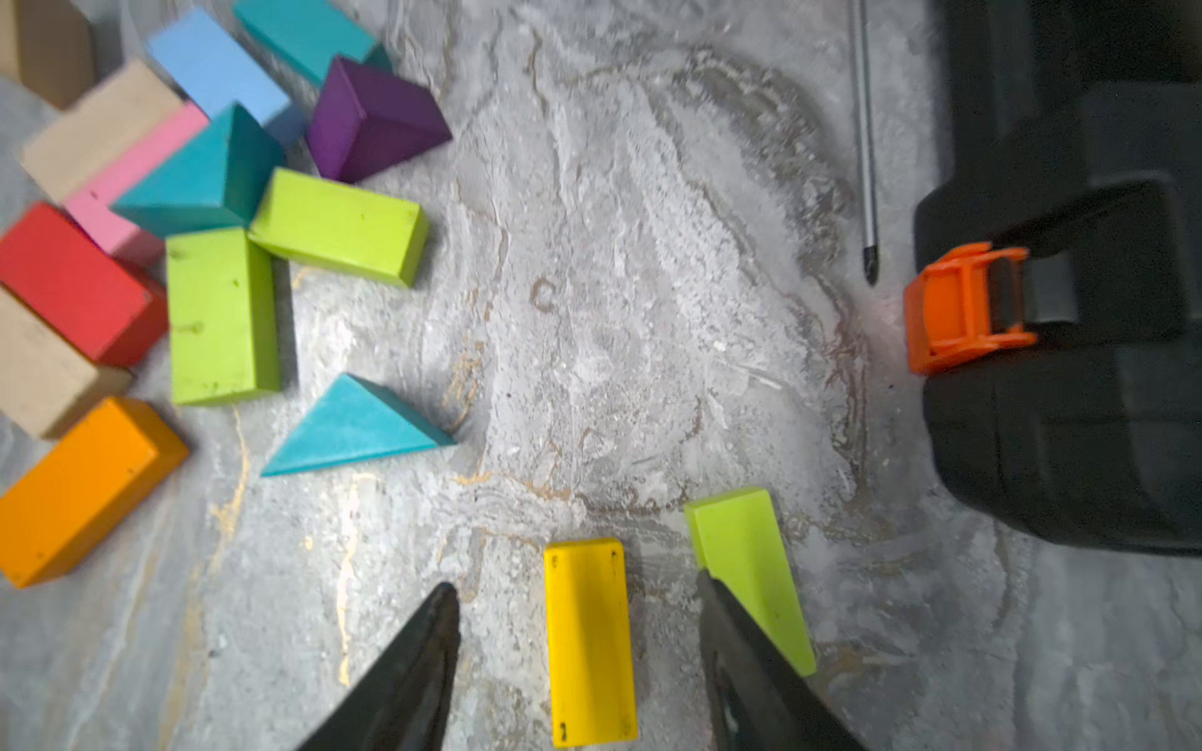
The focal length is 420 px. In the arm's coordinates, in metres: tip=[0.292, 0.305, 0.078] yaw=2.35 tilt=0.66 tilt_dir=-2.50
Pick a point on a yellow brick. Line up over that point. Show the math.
Yellow brick: pixel (590, 641)
Where the gripper would land: (567, 550)
Gap right in the image ~ 0.008 m
Gap up in the image ~ -0.028 m
Image right, in the arm's axes = (cos(yaw), sin(yaw)) = (cos(2.35), sin(2.35)) = (-0.703, 0.711)
Image up, in the arm's axes = (-sin(yaw), cos(yaw)) = (-0.711, -0.703)
Move = gap right * image right + gap up * image up = 0.008 * (-0.703, 0.711) + (-0.028) * (-0.711, -0.703) = (0.014, 0.025) m
Goal = tip + move = (0.292, 0.305) + (0.014, 0.025) = (0.306, 0.330) m
Length of the move = sqrt(0.014**2 + 0.025**2) = 0.029 m
Lined up to begin with (within 0.02 m)? 0.029 >= 0.02, so no
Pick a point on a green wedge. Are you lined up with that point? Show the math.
Green wedge: pixel (747, 564)
Where the gripper would land: (567, 550)
Gap right in the image ~ 0.066 m
Gap up in the image ~ -0.005 m
Image right, in the arm's axes = (cos(yaw), sin(yaw)) = (cos(2.35), sin(2.35)) = (-0.703, 0.711)
Image up, in the arm's axes = (-sin(yaw), cos(yaw)) = (-0.711, -0.703)
Move = gap right * image right + gap up * image up = 0.066 * (-0.703, 0.711) + (-0.005) * (-0.711, -0.703) = (-0.043, 0.050) m
Goal = tip + move = (0.292, 0.305) + (-0.043, 0.050) = (0.249, 0.355) m
Length of the move = sqrt((-0.043)**2 + 0.050**2) = 0.066 m
Lined up (within 0.02 m)? 0.066 >= 0.02, so no
